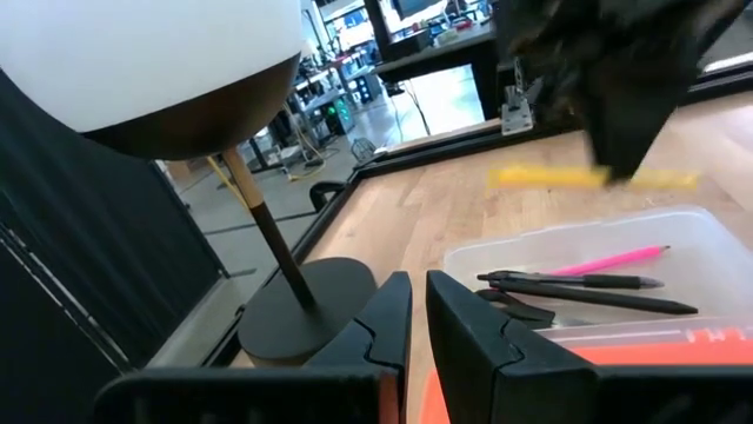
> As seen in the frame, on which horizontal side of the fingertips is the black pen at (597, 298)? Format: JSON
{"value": "right"}
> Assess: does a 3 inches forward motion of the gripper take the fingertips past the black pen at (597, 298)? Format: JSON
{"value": false}
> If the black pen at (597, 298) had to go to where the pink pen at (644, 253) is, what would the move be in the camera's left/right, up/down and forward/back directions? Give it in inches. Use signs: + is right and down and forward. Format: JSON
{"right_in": 2.2, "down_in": -1.3, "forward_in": 1.1}
